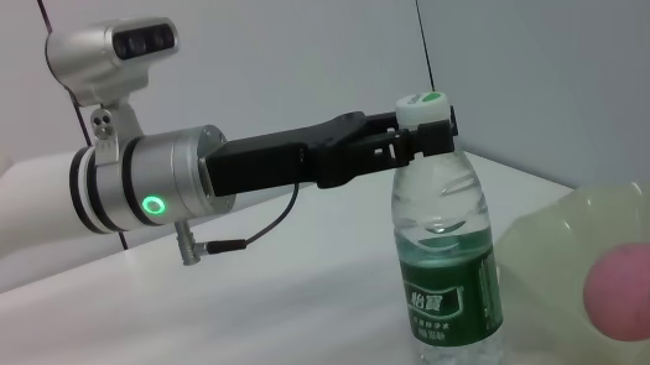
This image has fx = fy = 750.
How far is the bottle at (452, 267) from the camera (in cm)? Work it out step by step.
Real size ~ 5.6 cm
Edges: (402, 275), (494, 261)
Size in pixels = sqrt((494 - 402)**2 + (275 - 261)**2) = 93 px
Depth = focal length * real size / size in pixels = 750 * 5.6 / 93 = 45.2 cm
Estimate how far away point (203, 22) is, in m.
0.80
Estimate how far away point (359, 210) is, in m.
0.78
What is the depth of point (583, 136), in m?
0.69
